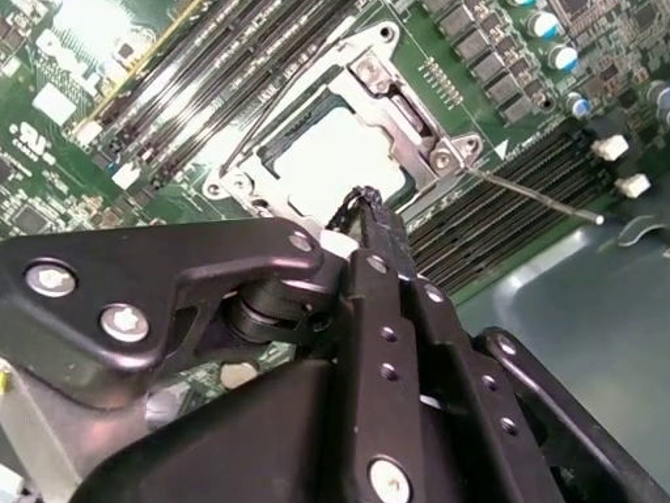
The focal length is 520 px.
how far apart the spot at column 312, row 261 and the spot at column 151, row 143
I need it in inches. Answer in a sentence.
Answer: The estimated distance from the spot at column 151, row 143 to the spot at column 312, row 261 is 5.2 inches.
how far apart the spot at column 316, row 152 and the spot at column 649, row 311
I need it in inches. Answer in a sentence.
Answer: The estimated distance from the spot at column 649, row 311 to the spot at column 316, row 152 is 5.4 inches.
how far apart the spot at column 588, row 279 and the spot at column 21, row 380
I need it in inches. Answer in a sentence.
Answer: The estimated distance from the spot at column 21, row 380 to the spot at column 588, row 279 is 8.3 inches.
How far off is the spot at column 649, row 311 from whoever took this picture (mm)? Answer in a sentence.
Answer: Along the camera's viewing axis, the spot at column 649, row 311 is 186 millimeters out.
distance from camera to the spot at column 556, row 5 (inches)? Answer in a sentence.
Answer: The spot at column 556, row 5 is at a depth of 7.5 inches.
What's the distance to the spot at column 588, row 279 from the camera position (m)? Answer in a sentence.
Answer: In camera coordinates, the spot at column 588, row 279 has a depth of 0.218 meters.
